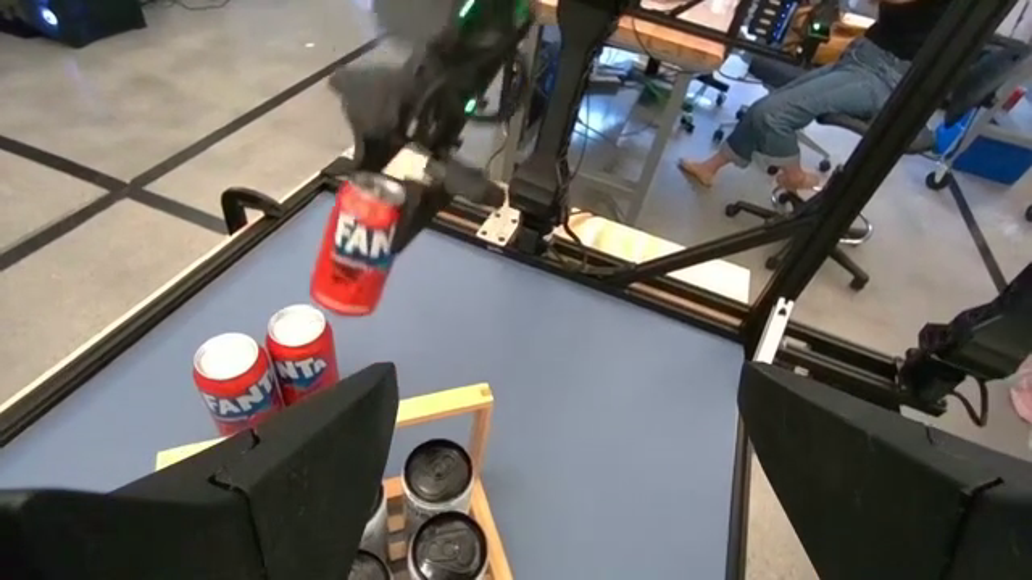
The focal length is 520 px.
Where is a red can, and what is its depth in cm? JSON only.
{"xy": [299, 339], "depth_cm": 51.5}
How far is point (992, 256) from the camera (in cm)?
283.2
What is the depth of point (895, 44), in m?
1.881
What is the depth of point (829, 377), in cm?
75.6
